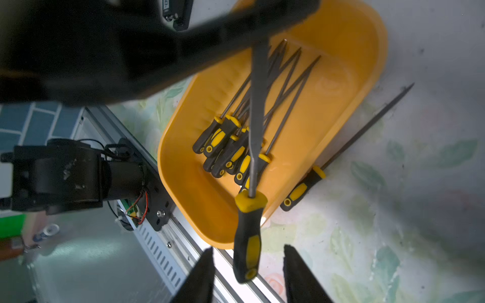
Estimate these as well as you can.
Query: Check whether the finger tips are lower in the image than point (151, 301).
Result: No.
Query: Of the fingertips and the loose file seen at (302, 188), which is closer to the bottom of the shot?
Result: The fingertips.
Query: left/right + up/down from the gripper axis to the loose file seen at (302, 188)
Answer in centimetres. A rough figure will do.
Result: 7 centimetres to the right, then 3 centimetres down.
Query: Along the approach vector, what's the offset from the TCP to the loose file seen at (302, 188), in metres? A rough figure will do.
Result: 0.09 metres.
